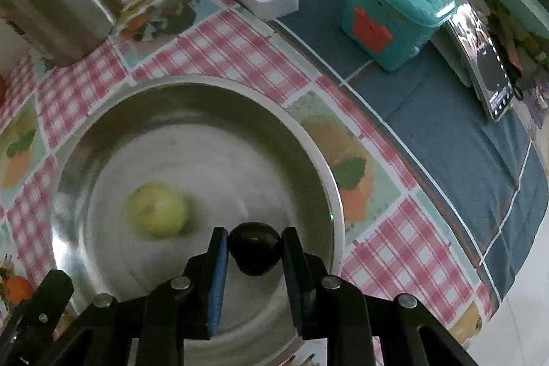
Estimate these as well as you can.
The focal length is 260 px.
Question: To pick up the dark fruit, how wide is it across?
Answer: 2.5 centimeters

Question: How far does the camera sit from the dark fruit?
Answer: 11.5 centimeters

